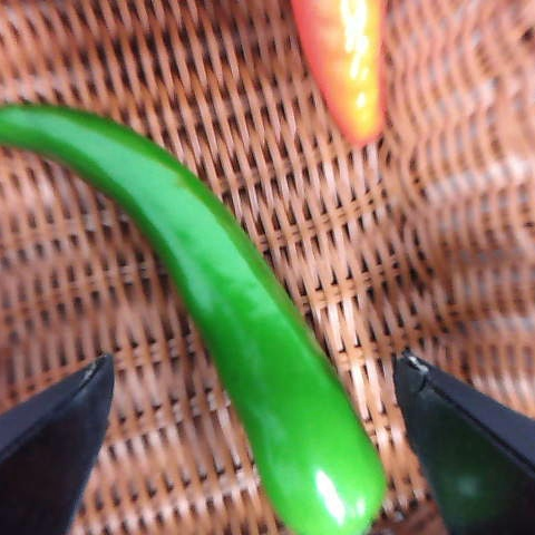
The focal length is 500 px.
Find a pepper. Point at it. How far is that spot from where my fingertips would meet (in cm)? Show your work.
Where the fingertips would meet: at (256, 370), depth ≈ 13.3 cm
Pepper: at (214, 284), depth ≈ 13.0 cm
Forward = object depth − fingertip depth = 13.0 − 13.3 = -0.3 cm
Right of the fingertips ≈ -1.1 cm
Down from the fingertips ≈ -2.3 cm
Total distance = √(forward² + right² + down²) = √((-0.3)² + (-1.1)² + (-2.3)²) = 2.6 cm
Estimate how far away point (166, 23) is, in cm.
16.5
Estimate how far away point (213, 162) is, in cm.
16.2
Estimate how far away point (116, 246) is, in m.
0.158
